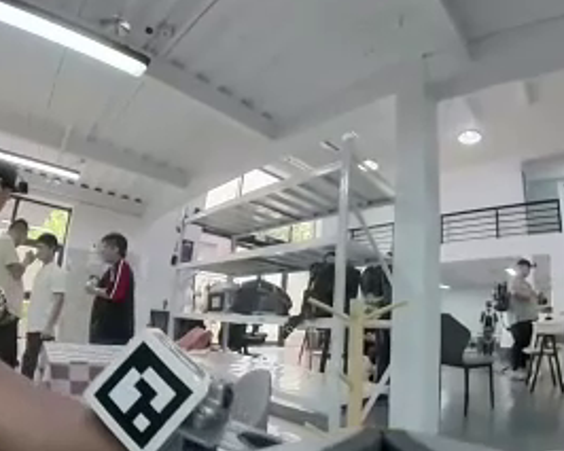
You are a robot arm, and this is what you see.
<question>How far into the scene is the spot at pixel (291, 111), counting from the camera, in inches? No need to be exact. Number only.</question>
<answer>129</answer>
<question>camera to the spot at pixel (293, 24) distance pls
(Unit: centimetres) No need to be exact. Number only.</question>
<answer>222</answer>
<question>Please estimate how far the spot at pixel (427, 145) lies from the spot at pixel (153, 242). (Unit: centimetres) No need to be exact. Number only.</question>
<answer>578</answer>
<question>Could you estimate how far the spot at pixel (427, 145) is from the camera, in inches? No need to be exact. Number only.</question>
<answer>80</answer>
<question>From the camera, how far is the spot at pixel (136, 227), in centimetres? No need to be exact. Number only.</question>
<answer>639</answer>
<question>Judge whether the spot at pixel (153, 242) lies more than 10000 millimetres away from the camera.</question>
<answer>No</answer>
